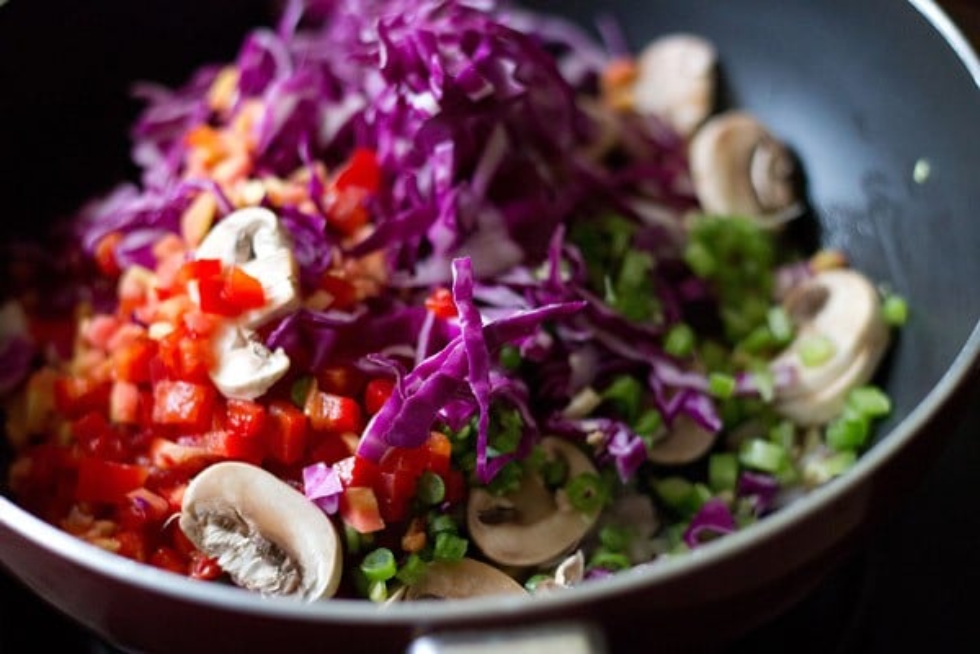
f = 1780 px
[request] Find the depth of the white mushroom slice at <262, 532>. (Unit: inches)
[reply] Looks like 15.2 in.
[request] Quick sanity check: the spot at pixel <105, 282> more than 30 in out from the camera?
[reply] no
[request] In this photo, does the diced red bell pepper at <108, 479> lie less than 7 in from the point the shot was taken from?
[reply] no
